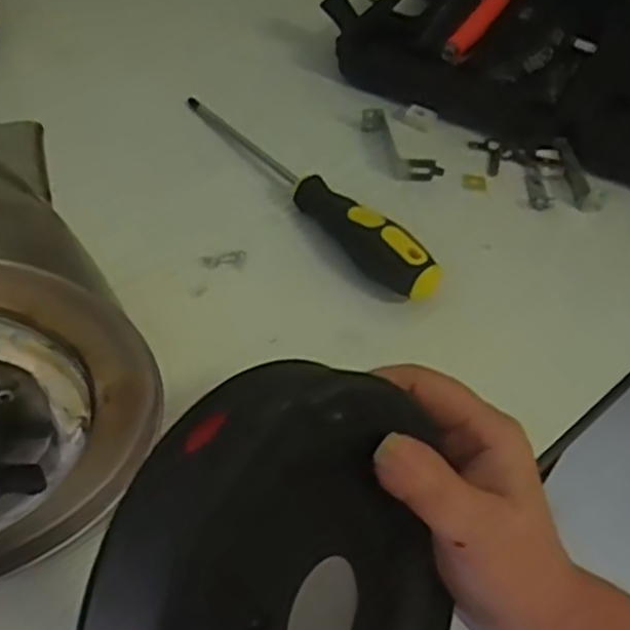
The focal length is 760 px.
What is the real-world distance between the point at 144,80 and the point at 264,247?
0.623ft

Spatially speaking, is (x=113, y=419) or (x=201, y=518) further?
(x=113, y=419)

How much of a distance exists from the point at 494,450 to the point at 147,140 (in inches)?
12.65

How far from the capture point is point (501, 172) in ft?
1.627

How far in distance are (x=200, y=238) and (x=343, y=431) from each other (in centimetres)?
23.0

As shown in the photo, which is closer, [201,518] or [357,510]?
[201,518]

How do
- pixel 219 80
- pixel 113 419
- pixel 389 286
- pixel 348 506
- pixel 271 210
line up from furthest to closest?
pixel 219 80, pixel 271 210, pixel 389 286, pixel 113 419, pixel 348 506

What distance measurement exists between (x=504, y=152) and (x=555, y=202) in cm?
6.2

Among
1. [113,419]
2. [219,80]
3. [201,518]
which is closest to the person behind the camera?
[201,518]

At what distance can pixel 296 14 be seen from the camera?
59.1 cm

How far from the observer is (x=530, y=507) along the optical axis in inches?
10.72

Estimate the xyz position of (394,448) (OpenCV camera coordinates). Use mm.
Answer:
(25, 42, 239)

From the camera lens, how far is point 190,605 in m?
0.182

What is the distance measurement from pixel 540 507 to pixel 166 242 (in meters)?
0.250

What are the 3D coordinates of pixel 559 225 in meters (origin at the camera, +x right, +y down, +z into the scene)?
(0.147, -0.054, 0.459)

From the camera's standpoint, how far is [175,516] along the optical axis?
0.603 ft

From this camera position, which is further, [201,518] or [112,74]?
[112,74]

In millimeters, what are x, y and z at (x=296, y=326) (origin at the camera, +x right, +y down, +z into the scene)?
(-10, 6, 394)

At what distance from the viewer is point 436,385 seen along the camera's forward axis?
0.931ft

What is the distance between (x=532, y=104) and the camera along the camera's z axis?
519mm

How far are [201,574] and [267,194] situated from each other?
309mm

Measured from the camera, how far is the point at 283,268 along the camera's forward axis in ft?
1.385

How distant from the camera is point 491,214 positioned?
473 mm
